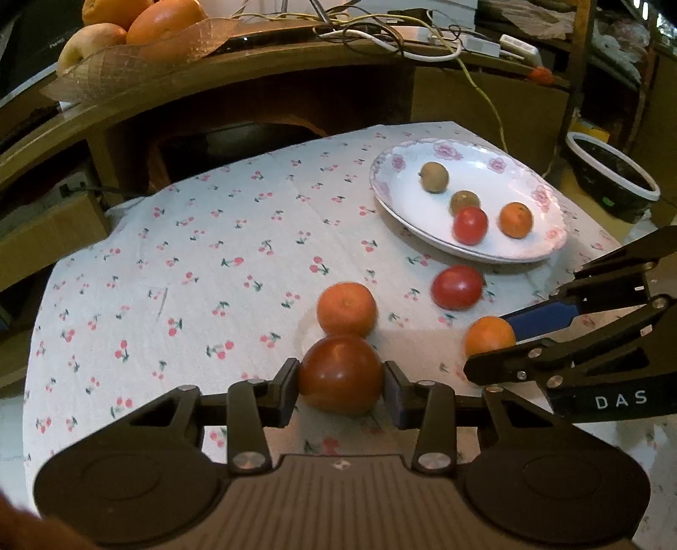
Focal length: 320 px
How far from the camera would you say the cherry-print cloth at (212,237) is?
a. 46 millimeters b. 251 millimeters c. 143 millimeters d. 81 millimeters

b

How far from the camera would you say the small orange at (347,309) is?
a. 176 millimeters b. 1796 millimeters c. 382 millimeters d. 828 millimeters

a

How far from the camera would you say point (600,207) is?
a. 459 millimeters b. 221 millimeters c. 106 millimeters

a

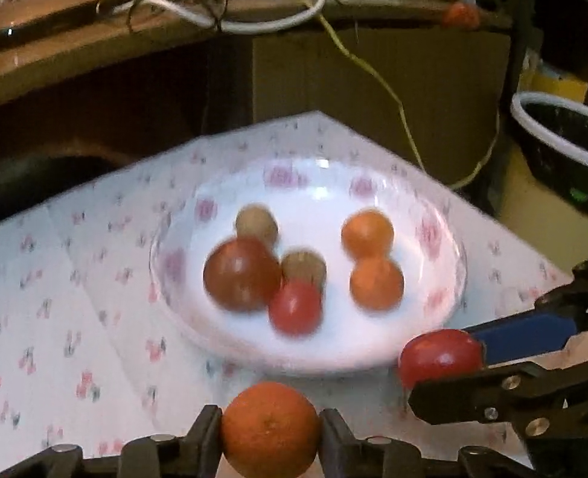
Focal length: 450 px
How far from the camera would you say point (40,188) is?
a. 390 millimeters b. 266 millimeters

a

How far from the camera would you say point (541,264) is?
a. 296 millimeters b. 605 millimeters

a

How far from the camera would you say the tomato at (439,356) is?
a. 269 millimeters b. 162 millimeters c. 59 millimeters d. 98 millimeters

b

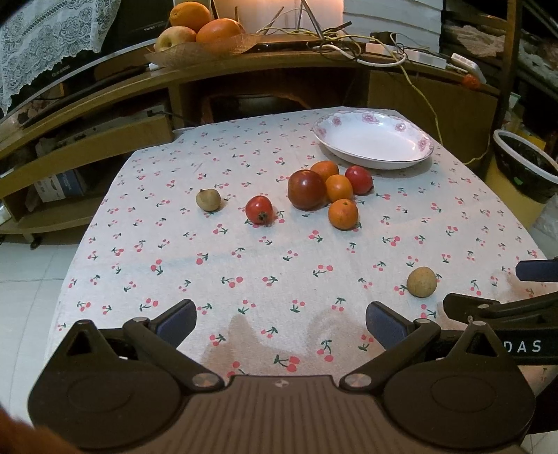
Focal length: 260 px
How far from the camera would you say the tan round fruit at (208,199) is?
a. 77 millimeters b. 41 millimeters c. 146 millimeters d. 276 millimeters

d

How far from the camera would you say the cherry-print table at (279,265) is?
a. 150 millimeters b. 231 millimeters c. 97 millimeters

b

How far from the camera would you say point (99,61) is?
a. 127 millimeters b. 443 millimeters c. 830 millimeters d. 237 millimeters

b

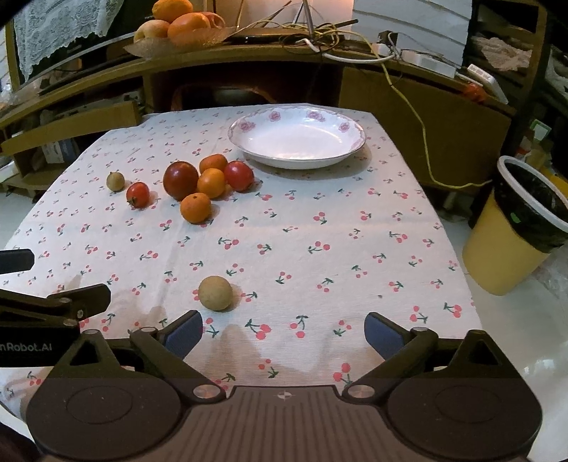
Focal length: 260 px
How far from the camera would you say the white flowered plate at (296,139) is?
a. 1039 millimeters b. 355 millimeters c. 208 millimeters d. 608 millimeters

b

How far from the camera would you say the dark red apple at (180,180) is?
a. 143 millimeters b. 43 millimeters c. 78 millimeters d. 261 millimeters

d

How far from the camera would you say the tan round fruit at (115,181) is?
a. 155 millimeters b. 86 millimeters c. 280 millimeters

c

